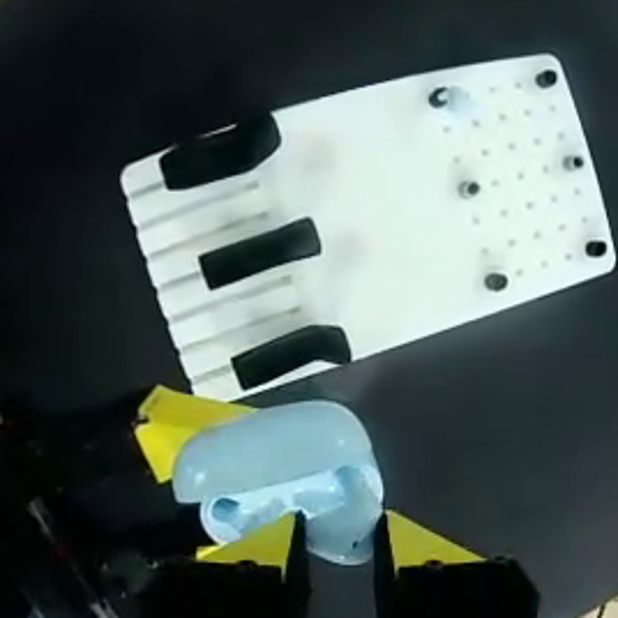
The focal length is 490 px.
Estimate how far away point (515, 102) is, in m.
0.279
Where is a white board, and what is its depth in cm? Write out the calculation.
Location: (377, 162)
Opposite edges: (332, 98), (410, 340)
Size in pixels = √((410 - 332)² + (340 - 98)²) = 254 px
Real size ≈ 15.5 cm
Distance from the camera = focal length · real size / size in pixels = 490 · 15.5 / 254 = 29.9 cm
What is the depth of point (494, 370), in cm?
31.9
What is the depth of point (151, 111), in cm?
25.7
